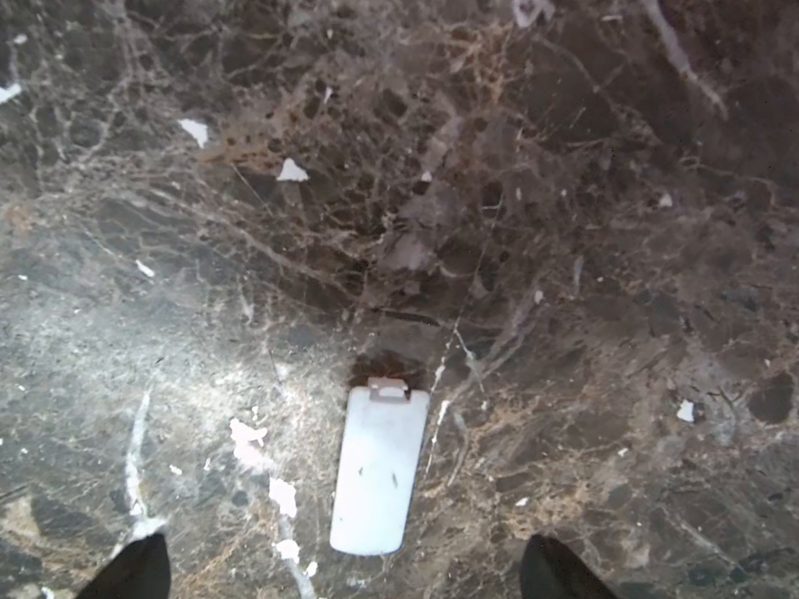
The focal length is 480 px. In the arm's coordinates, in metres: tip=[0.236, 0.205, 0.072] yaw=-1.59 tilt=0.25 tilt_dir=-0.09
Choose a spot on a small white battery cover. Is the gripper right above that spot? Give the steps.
Small white battery cover: pixel (387, 411)
Spot straight below the gripper: (333, 416)
Gap right in the picture ≈ 0.017 m
Gap up in the picture ≈ 0.006 m
Picture right, in the arm's axes = (cos(yaw), sin(yaw)) = (cos(-1.59), sin(-1.59)) = (-0.019, -1.000)
Picture up, in the arm's axes = (-sin(yaw), cos(yaw)) = (1.000, -0.019)
Move = gap right × picture right + gap up × picture up = 0.017 × (-0.019, -1.000) + 0.006 × (1.000, -0.019) = (0.006, -0.017) m
Target = tip + move = (0.236, 0.205) + (0.006, -0.017) = (0.242, 0.188) m
Distance to move = √(0.006² + (-0.017)²) = 0.018 m
Lined up (within 0.02 m)? 0.018 < 0.02, so yes
